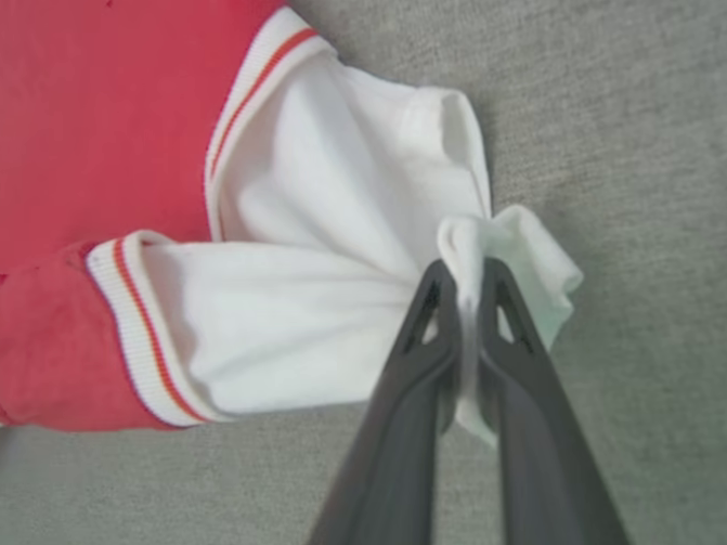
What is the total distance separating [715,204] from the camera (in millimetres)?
97

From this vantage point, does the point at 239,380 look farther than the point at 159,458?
No

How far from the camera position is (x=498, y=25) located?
12.3 cm

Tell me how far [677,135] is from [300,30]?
0.10 m

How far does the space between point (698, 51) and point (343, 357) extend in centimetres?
10.2

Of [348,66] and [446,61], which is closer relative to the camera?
[446,61]

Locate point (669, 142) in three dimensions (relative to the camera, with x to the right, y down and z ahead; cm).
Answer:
(6.5, -2.8, 10.1)

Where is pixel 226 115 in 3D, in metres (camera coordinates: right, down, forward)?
(-0.036, -0.043, 0.149)

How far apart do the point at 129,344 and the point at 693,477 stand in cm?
13.8

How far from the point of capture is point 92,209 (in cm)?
21.0

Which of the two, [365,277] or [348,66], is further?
[348,66]

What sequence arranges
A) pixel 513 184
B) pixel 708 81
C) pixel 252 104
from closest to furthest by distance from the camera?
pixel 708 81 < pixel 513 184 < pixel 252 104

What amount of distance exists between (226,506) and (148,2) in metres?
0.17

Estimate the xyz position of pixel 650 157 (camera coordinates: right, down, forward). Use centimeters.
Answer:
(6.2, -2.5, 10.4)

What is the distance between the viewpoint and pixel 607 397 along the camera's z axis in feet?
0.38

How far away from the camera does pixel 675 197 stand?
10.1 centimetres

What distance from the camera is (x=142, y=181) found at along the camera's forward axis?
19.5 cm

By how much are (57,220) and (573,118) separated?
7.77 inches

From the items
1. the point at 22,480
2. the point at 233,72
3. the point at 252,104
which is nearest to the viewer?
the point at 252,104

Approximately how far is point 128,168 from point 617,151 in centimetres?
16.4

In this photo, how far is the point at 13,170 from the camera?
24.2 centimetres

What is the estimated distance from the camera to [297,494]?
0.17m

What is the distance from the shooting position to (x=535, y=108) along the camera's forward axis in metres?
0.12
